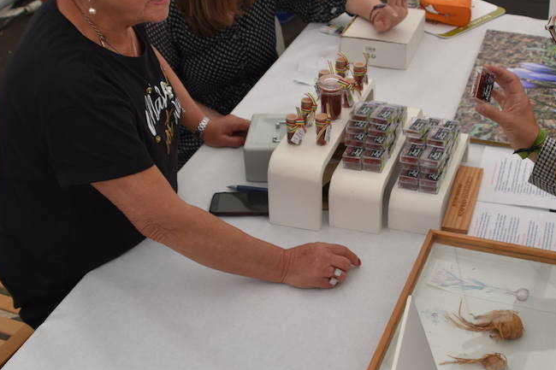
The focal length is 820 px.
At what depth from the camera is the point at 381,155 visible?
2.09 metres

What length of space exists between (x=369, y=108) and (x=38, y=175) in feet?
2.78

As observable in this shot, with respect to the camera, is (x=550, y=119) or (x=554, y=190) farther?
(x=550, y=119)

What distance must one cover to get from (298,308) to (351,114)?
0.57 metres

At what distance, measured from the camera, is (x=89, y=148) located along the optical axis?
5.99ft

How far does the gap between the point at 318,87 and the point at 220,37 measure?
2.76ft

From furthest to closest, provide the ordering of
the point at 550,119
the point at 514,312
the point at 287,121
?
the point at 550,119 → the point at 287,121 → the point at 514,312

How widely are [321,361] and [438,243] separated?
1.36ft

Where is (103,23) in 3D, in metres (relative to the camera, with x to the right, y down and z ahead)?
(-0.41, -0.38, 1.96)

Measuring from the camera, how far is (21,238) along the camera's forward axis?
6.89ft

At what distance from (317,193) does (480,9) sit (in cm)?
161

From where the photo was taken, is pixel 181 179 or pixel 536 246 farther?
pixel 181 179

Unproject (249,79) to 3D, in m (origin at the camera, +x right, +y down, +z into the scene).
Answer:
(-0.10, -0.40, 3.07)

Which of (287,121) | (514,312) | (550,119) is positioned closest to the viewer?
(514,312)

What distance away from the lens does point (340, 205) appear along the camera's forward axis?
6.92 ft

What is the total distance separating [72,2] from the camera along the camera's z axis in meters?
1.93

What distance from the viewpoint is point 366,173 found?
6.87 ft

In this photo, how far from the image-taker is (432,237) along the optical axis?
6.34 feet

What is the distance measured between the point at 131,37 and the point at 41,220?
0.50 metres

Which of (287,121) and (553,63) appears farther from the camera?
(553,63)

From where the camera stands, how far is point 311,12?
319cm

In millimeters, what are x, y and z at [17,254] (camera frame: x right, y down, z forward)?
(-645, 170, 2130)

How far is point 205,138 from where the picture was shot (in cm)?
253
